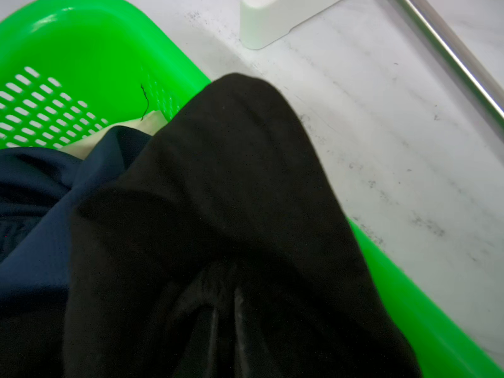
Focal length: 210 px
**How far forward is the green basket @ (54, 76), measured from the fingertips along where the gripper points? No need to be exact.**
~0.10 meters

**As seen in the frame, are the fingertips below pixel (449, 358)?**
no

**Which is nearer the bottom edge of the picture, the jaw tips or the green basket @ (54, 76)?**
the jaw tips

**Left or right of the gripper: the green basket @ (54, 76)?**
left

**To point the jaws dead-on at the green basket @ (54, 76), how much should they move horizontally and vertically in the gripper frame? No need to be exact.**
left: 0.12 meters, up: 0.08 meters

